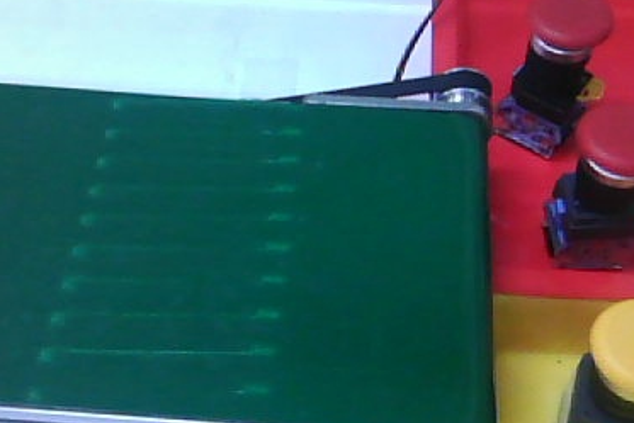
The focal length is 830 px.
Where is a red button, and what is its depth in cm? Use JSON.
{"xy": [570, 17], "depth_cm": 37.6}
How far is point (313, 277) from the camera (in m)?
0.308
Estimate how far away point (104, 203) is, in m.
0.327
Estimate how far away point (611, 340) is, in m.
0.283
